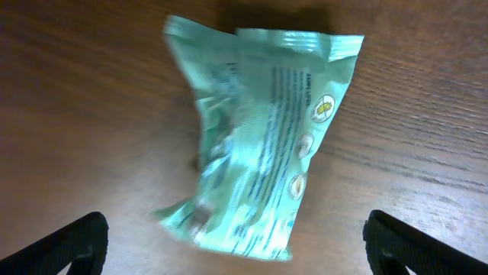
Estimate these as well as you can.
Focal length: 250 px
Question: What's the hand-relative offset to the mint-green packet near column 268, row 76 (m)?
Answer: 0.010 m right, then 0.052 m up, then 0.020 m forward

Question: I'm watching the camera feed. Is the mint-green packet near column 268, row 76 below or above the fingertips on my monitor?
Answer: above

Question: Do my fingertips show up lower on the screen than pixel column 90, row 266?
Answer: no

